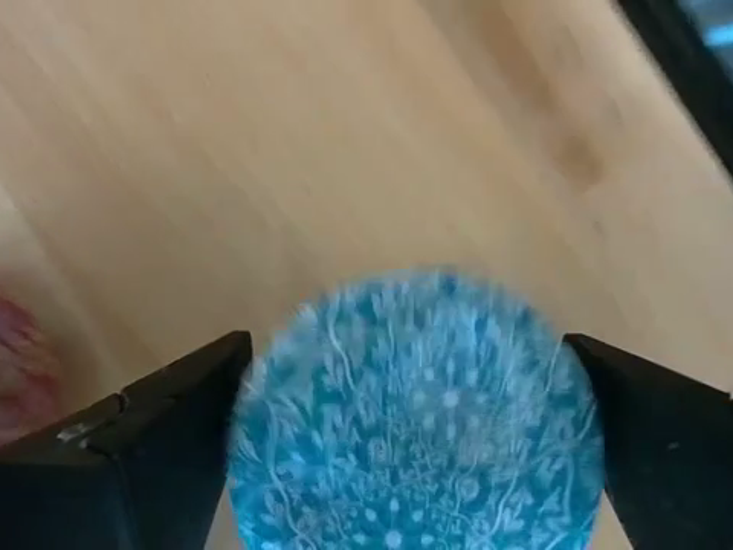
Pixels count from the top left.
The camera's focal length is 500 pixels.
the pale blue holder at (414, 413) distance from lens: 8 centimetres
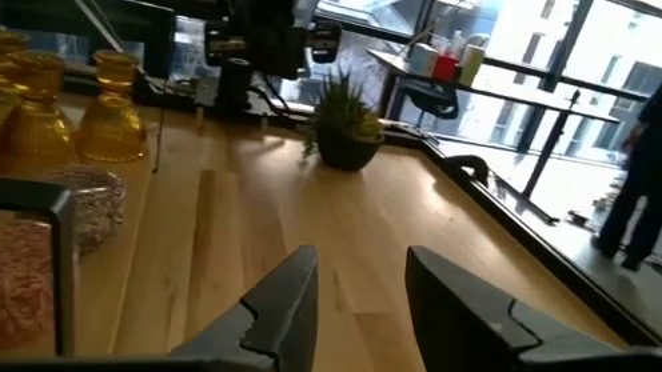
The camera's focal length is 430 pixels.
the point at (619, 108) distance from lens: 478 centimetres
